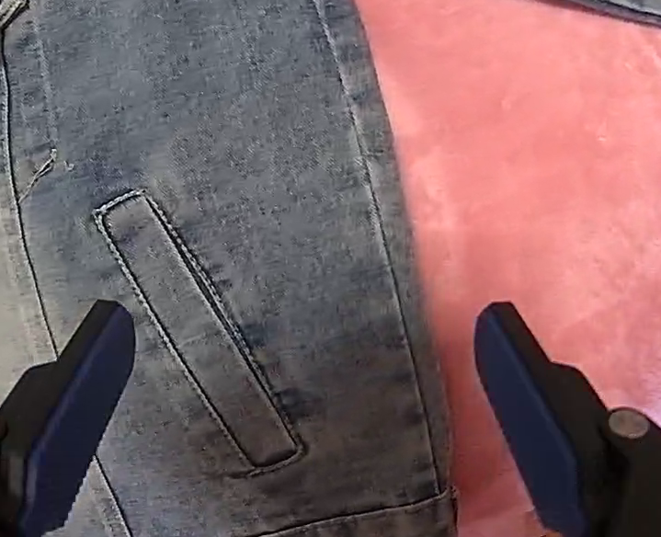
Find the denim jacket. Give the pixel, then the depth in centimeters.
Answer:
(161,133), 22.3 centimeters

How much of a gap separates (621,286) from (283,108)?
17.4 cm

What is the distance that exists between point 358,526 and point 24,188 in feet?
0.712

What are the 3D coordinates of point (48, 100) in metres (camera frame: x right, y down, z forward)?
(-0.126, -0.071, 0.221)

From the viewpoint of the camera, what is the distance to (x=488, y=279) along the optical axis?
240mm

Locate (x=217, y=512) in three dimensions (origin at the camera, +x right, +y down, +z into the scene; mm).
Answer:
(-52, 118, 249)

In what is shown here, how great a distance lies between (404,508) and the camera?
0.246 meters

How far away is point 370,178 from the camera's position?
22.9 cm

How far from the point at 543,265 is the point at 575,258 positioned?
0.016m

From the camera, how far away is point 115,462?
246 millimetres

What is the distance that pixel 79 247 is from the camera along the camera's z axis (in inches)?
9.03

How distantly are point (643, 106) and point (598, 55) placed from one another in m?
0.032

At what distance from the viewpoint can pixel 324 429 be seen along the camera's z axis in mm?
242

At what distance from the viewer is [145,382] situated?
0.239m

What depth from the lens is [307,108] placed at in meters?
0.225
